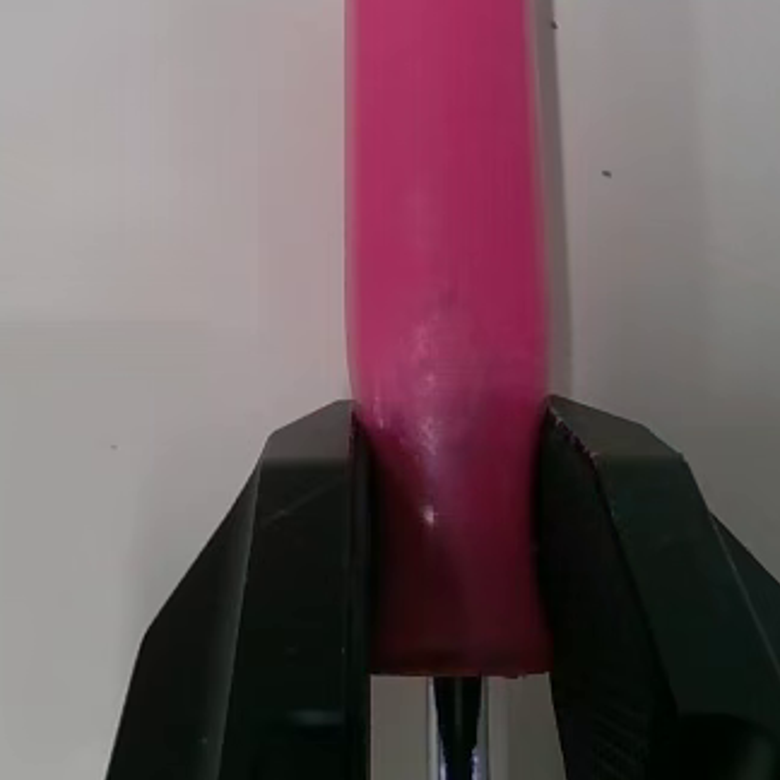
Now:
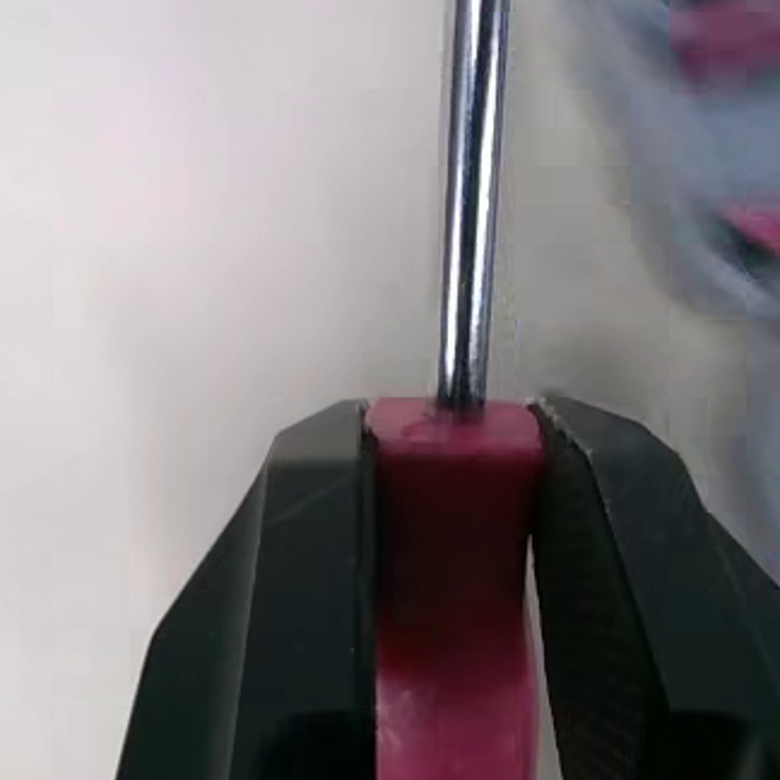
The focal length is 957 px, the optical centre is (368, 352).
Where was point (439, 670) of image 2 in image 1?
moved
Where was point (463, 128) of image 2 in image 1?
moved
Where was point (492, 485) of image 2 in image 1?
moved
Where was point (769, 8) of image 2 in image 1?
out of view
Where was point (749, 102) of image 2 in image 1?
out of view
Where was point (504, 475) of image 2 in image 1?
moved
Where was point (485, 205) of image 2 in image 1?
moved
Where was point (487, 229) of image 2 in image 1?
moved
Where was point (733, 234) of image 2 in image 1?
out of view
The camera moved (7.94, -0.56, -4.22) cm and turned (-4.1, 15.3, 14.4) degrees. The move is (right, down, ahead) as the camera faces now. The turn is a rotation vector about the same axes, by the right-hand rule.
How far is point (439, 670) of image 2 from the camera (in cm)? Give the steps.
Same point in image 1: it moved, so can't triangulate
Depth by eye ≈ 9.3 cm
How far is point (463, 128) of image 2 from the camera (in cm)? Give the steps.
Same point in image 1: it moved, so can't triangulate
Depth by eye ≈ 9.2 cm
